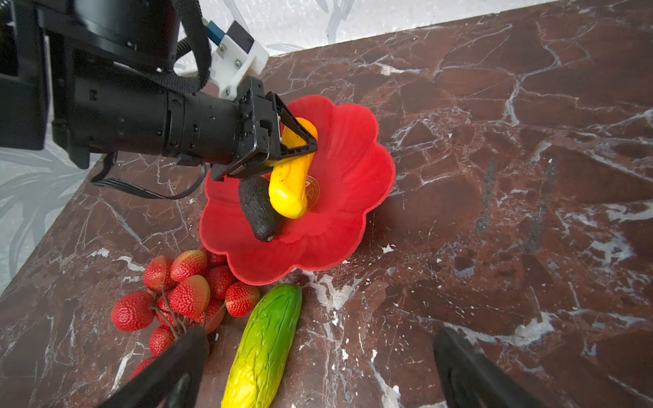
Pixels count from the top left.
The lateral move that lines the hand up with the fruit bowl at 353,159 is 5.1 centimeters right.
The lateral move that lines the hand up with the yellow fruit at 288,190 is 3.0 centimeters left.
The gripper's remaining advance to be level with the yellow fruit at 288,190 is 17.8 centimeters.
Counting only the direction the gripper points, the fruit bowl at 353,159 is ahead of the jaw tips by 24.1 centimeters.
